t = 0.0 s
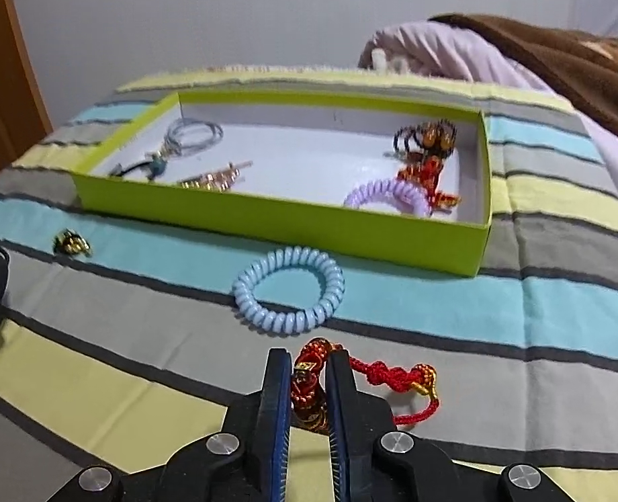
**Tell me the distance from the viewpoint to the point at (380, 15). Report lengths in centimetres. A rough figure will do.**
about 126 cm

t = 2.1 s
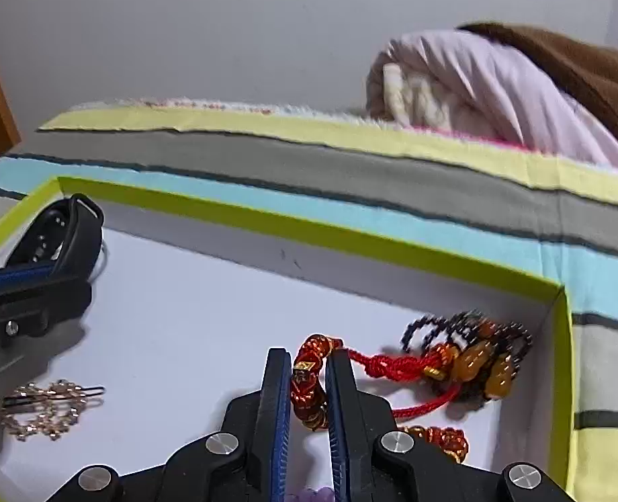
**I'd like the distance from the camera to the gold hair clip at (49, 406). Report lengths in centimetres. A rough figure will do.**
about 14 cm

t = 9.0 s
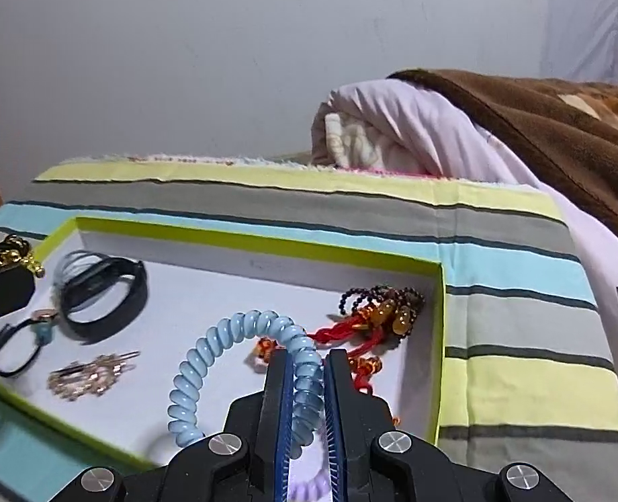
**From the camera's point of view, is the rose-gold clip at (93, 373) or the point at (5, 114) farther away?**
the point at (5, 114)

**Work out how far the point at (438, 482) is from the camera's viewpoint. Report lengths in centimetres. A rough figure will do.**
about 6 cm

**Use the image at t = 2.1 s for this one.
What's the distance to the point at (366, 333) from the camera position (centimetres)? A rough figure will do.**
about 17 cm

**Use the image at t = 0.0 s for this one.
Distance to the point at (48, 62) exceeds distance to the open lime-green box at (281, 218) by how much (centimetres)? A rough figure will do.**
about 88 cm

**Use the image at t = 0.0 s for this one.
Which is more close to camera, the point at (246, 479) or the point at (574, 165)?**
the point at (246, 479)

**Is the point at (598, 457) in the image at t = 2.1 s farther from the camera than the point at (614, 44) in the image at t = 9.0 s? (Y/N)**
N

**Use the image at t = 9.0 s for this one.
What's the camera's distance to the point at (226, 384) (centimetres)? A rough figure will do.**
about 21 cm

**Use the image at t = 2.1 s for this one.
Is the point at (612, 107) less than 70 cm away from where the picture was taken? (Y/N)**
Y

